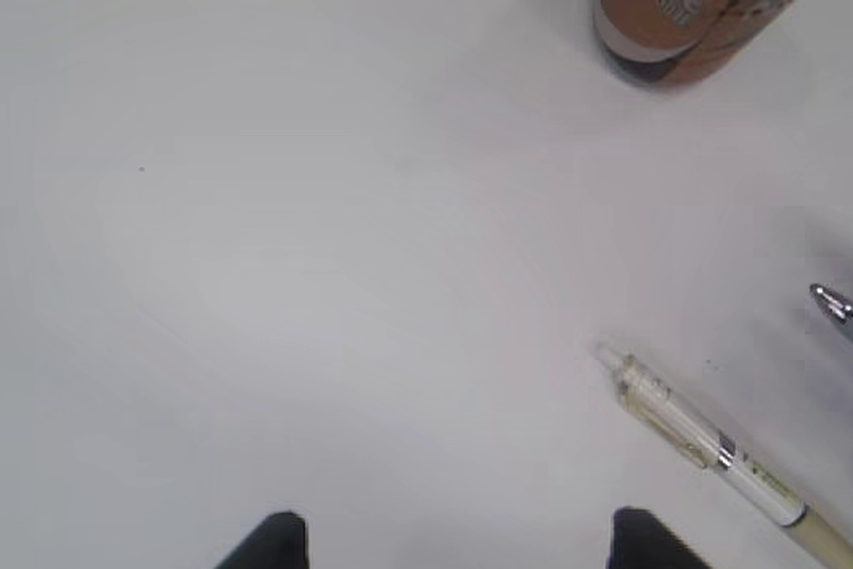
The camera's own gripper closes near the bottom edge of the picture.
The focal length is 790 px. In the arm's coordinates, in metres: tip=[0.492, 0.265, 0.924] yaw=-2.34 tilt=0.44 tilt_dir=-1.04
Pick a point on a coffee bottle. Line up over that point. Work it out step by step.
Coffee bottle: pixel (664, 40)
Where the gripper would land: (397, 472)
Gap right in the picture ≈ 0.084 m
Gap up in the picture ≈ 0.144 m
Picture right, in the arm's axes = (cos(yaw), sin(yaw)) = (cos(-2.34), sin(-2.34)) = (-0.696, -0.718)
Picture up, in the arm's axes = (-sin(yaw), cos(yaw)) = (0.718, -0.696)
Move = gap right · picture right + gap up · picture up = 0.084 · (-0.696, -0.718) + 0.144 · (0.718, -0.696) = (0.045, -0.161) m
Target = tip + move = (0.492, 0.265) + (0.045, -0.161) = (0.537, 0.104) m
Distance to move = √(0.045² + (-0.161)²) = 0.167 m
Lined up before the move (within 0.02 m)? 0.167 ≥ 0.02, so no
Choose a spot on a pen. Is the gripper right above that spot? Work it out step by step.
Pen: pixel (646, 397)
Where the gripper would land: (397, 472)
Gap right in the picture ≈ 0.088 m
Gap up in the picture ≈ 0.027 m
Picture right, in the arm's axes = (cos(yaw), sin(yaw)) = (cos(-2.34), sin(-2.34)) = (-0.696, -0.718)
Picture up, in the arm's axes = (-sin(yaw), cos(yaw)) = (0.718, -0.696)
Move = gap right · picture right + gap up · picture up = 0.088 · (-0.696, -0.718) + 0.027 · (0.718, -0.696) = (-0.042, -0.082) m
Target = tip + move = (0.492, 0.265) + (-0.042, -0.082) = (0.450, 0.183) m
Distance to move = √((-0.042)² + (-0.082)²) = 0.092 m
Lined up (within 0.02 m)? 0.092 ≥ 0.02, so no
